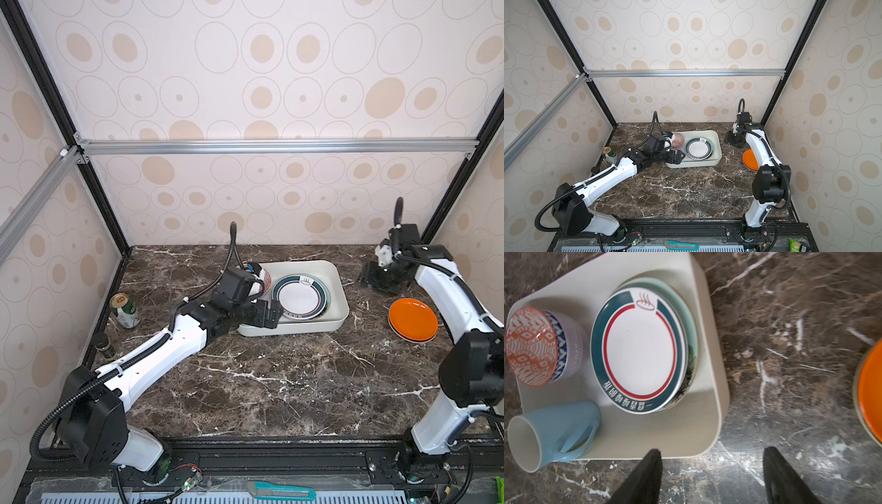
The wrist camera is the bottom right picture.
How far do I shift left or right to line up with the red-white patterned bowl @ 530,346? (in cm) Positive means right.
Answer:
-32.1
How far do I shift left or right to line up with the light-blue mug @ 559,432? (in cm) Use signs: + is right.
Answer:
-23.7
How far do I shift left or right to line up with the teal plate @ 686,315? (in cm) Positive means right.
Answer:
-3.3
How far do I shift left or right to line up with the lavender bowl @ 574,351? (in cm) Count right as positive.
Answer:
-22.3
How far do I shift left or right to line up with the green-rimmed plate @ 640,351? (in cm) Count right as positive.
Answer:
-11.6
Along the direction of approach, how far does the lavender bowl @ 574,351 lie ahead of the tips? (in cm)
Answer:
20.5
